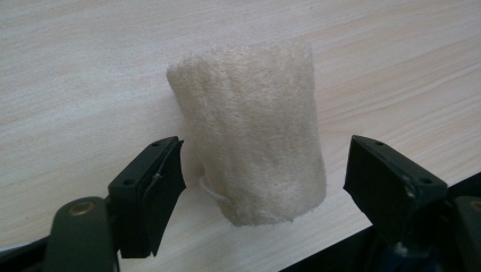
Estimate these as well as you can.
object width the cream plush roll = 52 mm
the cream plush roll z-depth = 91 mm
